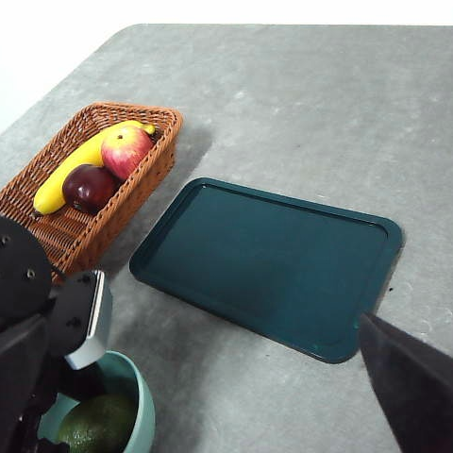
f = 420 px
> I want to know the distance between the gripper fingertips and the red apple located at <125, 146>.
44.4 centimetres
